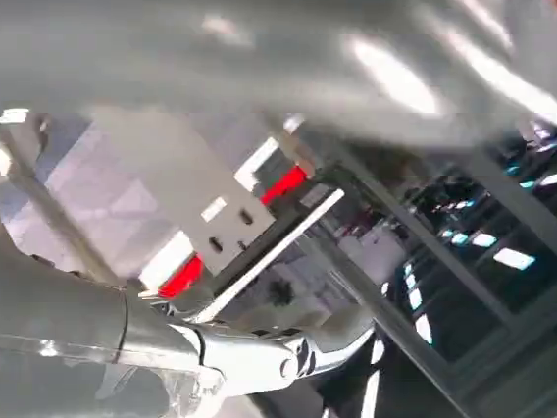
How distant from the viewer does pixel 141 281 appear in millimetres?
4277

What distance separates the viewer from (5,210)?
195.4 centimetres

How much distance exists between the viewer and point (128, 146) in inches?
45.50

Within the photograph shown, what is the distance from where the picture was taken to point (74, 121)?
71.63 inches

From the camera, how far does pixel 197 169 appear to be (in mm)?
1116
